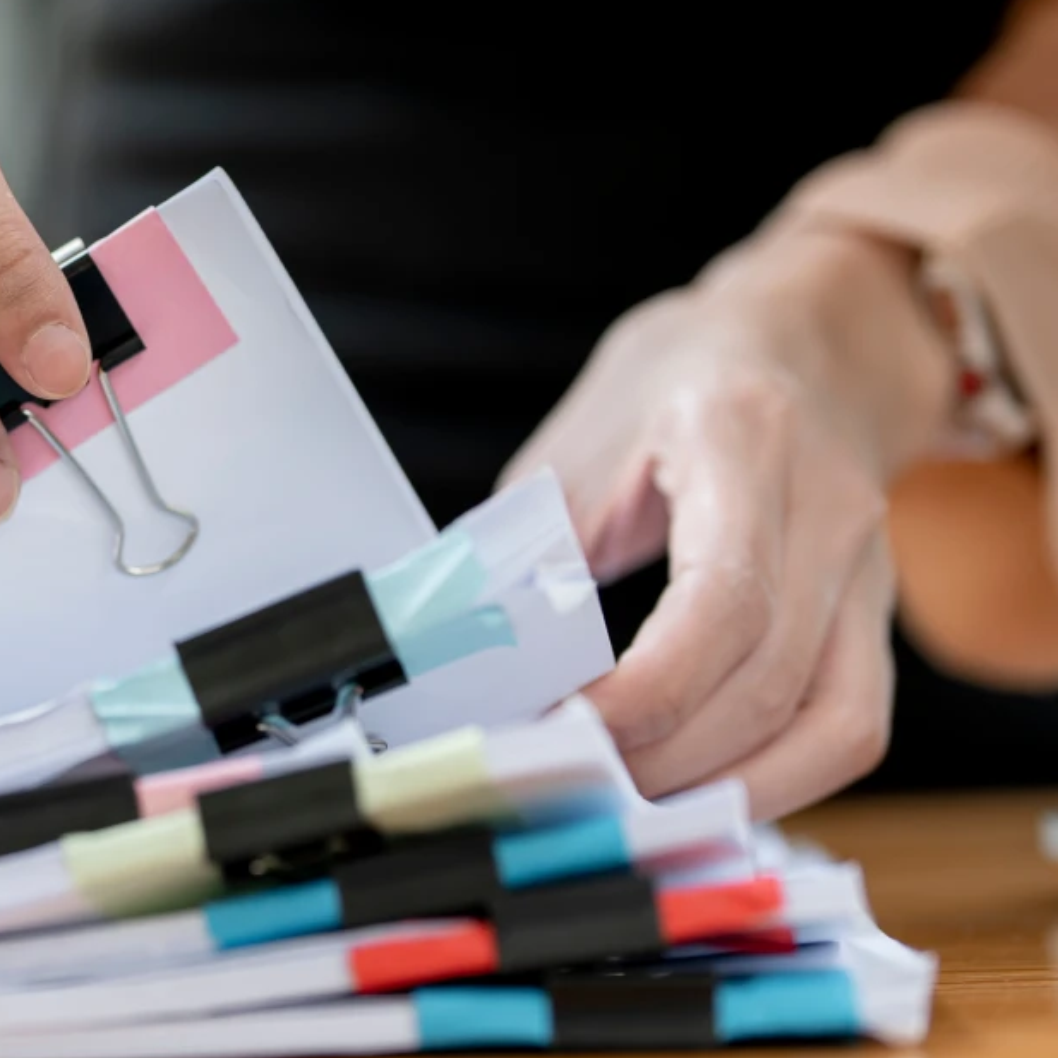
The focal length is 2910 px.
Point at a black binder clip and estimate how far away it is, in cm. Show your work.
Pixel: (107, 357)
Edges: (54, 252), (155, 570)
Size in pixels = √((155 − 54)² + (570 − 252)²) = 334 px
True size ≈ 5.6 cm
Distance from the camera = focal length × true size / size in pixels = 2910 × 5.6 / 334 = 48.8 cm
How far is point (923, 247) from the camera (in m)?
0.681
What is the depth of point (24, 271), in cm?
48.4
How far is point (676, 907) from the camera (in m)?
0.427
